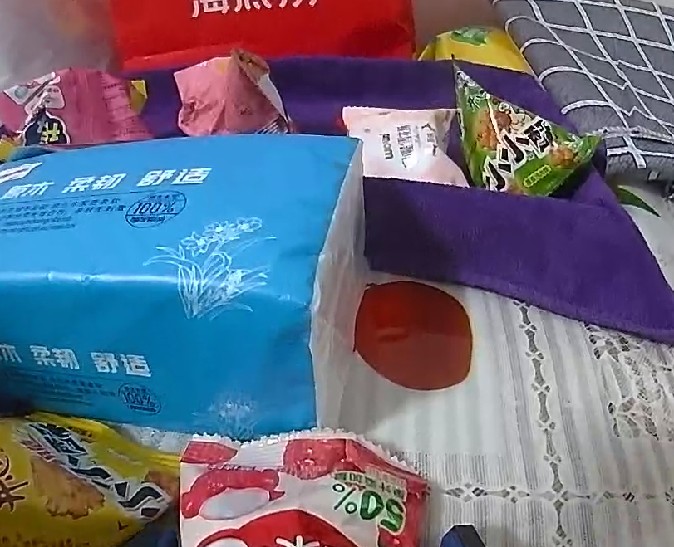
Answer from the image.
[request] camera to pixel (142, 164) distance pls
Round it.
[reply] 0.15m
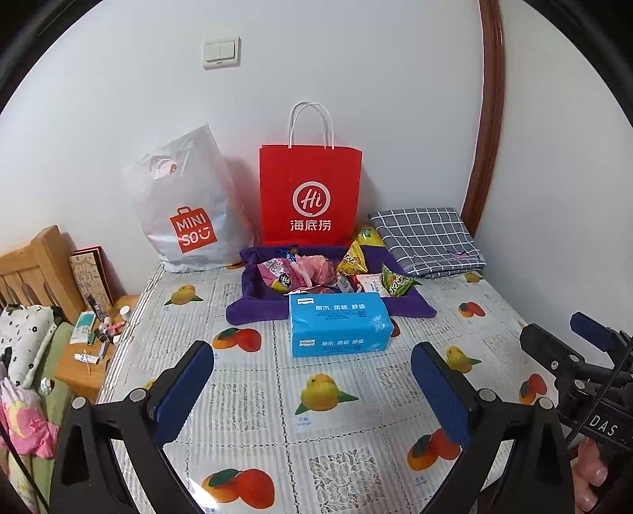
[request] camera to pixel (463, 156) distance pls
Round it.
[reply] 0.61m
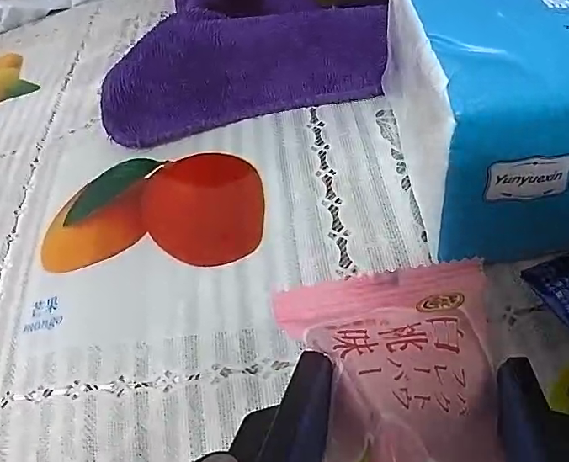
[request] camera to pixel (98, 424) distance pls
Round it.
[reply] 0.13m
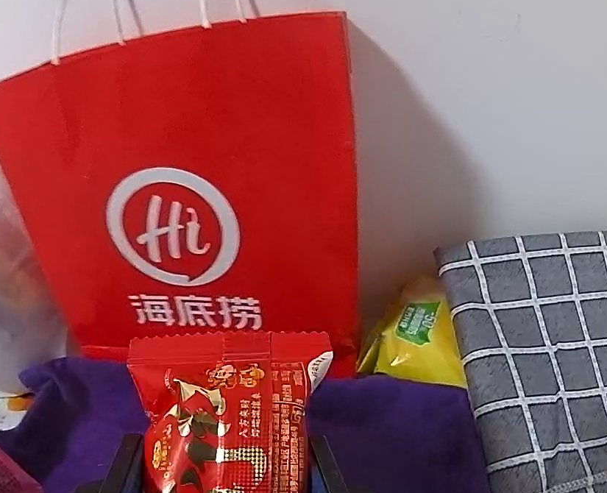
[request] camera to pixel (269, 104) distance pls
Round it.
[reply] 0.23m
